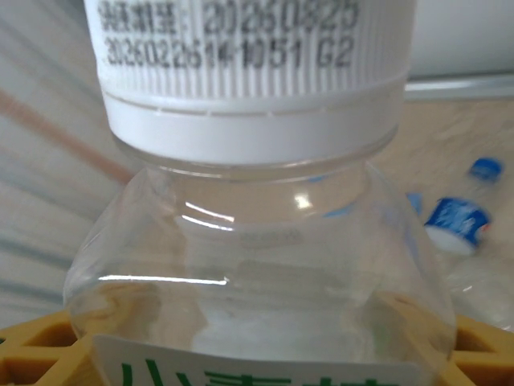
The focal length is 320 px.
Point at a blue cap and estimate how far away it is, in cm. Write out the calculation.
Pixel: (487, 168)
Edge pixels: (481, 180), (492, 157)
Size in pixels = sqrt((492 - 481)^2 + (180 - 157)^2) = 25 px
Actual size: about 3.1 cm
Depth = focal length * actual size / size in pixels = 320 * 3.1 / 25 = 39.7 cm
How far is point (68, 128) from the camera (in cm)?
64.9
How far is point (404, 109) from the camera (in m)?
0.500
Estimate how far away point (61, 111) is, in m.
0.633
